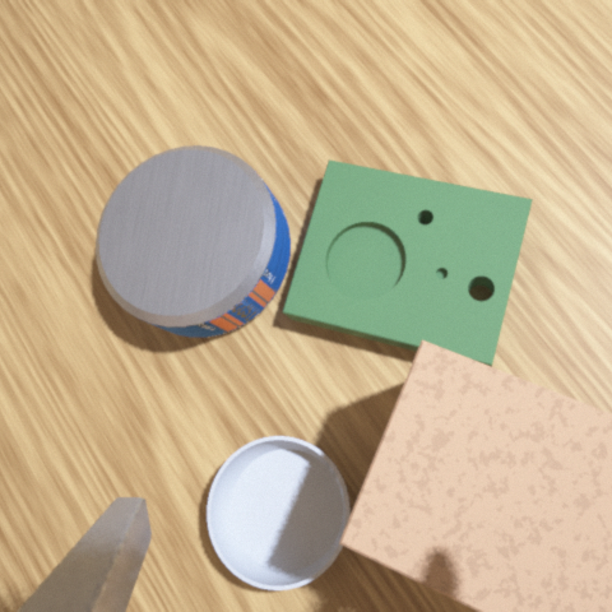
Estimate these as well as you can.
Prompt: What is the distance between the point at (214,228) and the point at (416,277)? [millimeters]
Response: 90

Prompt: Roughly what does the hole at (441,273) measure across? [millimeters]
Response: 5

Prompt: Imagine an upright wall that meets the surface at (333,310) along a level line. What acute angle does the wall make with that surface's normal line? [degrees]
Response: 0

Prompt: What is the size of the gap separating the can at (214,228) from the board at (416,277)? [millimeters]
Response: 7

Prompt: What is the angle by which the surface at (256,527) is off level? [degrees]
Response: 0

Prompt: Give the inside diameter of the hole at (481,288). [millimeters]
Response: 11

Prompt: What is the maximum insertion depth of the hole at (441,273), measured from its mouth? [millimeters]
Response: 4

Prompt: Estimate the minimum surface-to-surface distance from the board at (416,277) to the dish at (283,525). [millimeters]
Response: 51

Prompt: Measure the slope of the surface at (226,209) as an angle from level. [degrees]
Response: 0

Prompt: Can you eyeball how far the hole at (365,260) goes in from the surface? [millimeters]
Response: 5

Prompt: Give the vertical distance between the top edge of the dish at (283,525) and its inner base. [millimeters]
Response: 14

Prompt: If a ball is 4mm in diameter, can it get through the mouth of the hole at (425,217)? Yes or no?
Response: Yes

